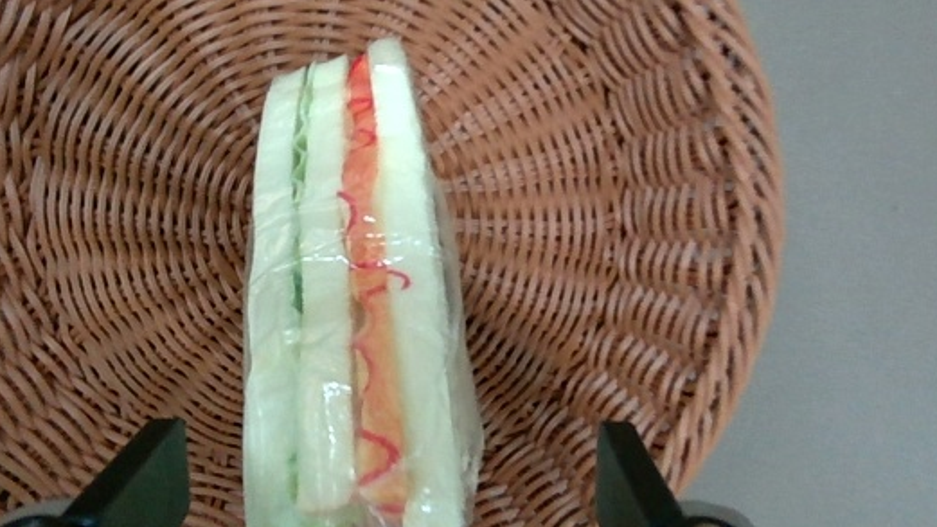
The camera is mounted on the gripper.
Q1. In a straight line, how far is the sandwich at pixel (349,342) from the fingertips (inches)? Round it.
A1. The sandwich at pixel (349,342) is 1 in away.

